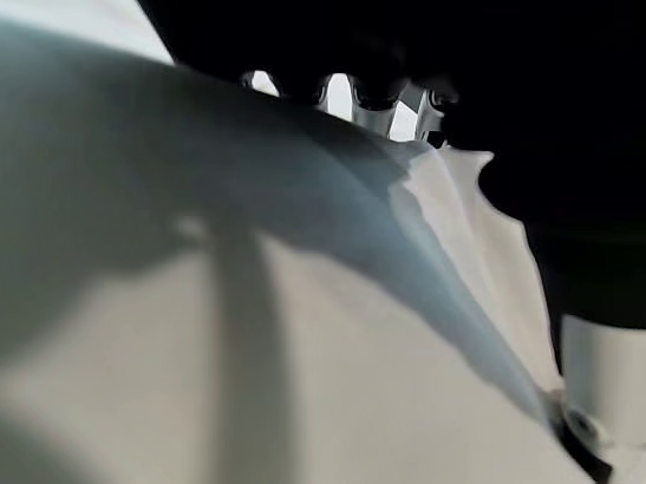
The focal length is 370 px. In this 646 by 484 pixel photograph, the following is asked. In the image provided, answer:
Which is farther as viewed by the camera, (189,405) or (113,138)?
(113,138)

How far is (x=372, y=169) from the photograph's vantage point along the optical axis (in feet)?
0.364

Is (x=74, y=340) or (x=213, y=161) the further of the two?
(x=213, y=161)

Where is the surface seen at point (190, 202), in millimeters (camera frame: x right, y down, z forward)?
(-29, -9, 83)

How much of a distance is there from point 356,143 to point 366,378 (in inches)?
2.78

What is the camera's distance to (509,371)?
0.091 m

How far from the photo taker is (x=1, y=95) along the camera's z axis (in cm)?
8.3

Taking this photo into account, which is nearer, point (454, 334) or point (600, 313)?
point (600, 313)

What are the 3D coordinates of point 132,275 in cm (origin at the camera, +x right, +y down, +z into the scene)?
(-3.6, 0.6, 7.2)

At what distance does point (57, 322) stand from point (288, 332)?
0.129 ft

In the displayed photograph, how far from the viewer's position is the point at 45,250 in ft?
0.228

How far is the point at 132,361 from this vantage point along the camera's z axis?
64 mm

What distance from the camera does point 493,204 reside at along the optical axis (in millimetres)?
68

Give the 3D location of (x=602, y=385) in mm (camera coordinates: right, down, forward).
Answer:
(58, 30, 73)

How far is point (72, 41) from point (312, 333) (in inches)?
3.71

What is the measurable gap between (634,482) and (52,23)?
0.308 meters

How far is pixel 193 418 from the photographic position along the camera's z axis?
2.48 inches

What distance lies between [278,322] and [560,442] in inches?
2.95

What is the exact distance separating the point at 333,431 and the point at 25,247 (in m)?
0.065

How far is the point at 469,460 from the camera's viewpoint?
74mm

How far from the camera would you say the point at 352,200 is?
0.099m
